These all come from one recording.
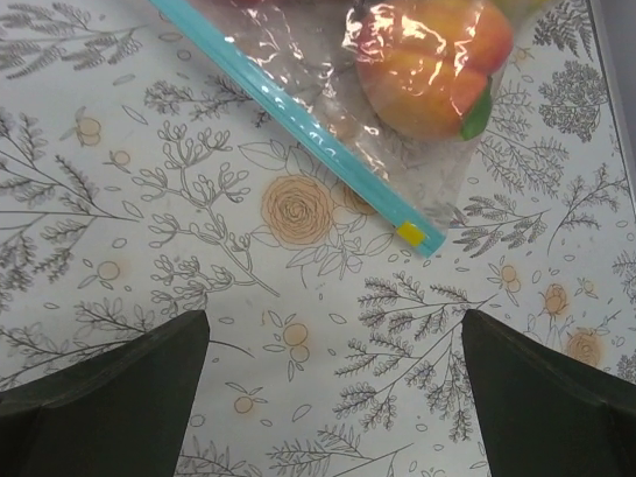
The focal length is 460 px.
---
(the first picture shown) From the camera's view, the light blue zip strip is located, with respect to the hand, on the left.
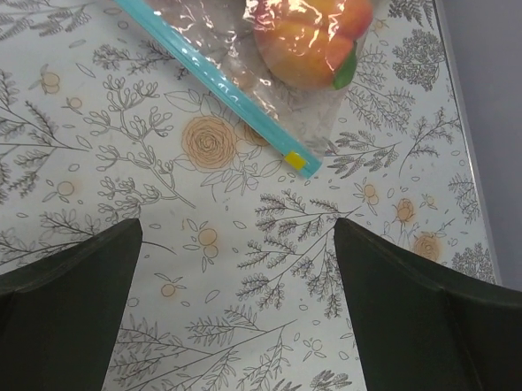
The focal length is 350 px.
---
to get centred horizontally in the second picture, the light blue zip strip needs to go right.
